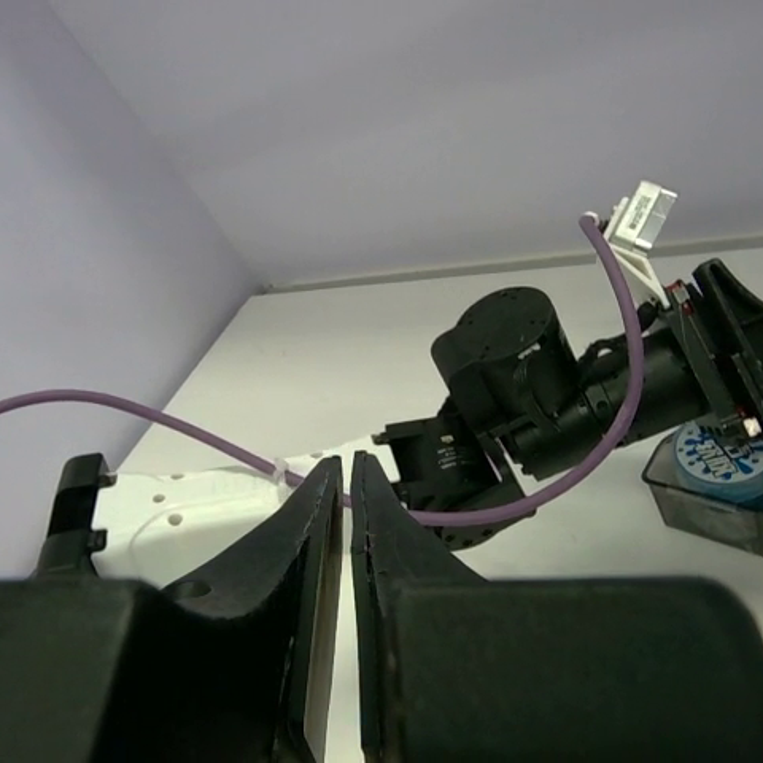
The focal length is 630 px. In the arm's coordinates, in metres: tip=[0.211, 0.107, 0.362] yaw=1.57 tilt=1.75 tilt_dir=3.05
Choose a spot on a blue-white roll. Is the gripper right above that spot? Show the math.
Blue-white roll: at (739, 476)
Spot straight below the gripper: below the image
Error right in the image ≈ 0.127 m
Error up in the image ≈ 0.162 m
Image right, in the arm's axes = (cos(yaw), sin(yaw)) = (cos(1.57), sin(1.57)) = (0.001, 1.000)
Image up, in the arm's axes = (-sin(yaw), cos(yaw)) = (-1.000, 0.001)
Move = error right × image right + error up × image up = 0.127 × (0.001, 1.000) + 0.162 × (-1.000, 0.001) = (-0.162, 0.127) m
New position = tip + move = (0.211, 0.107) + (-0.162, 0.127) = (0.049, 0.234) m
Length of the move = √((-0.162)² + 0.127²) = 0.206 m
Lined up (within 0.02 m)? 0.206 ≥ 0.02, so no
